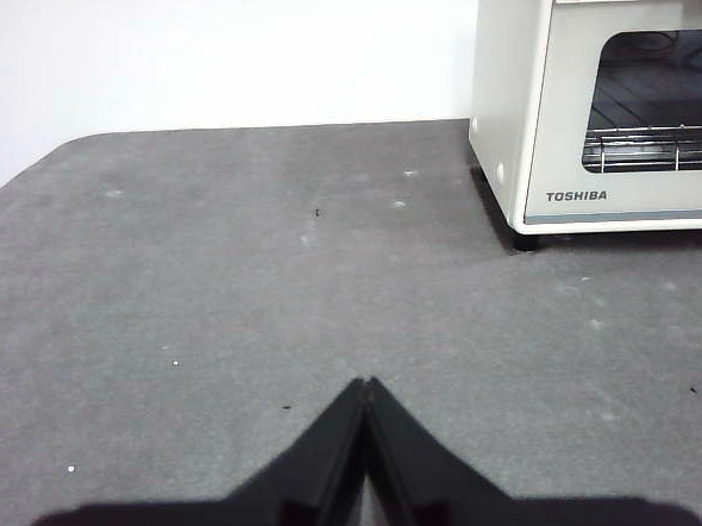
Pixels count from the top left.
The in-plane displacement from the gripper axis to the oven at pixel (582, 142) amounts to 143 millimetres to the right and 35 millimetres up.
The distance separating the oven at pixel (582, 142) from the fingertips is 304 millimetres.
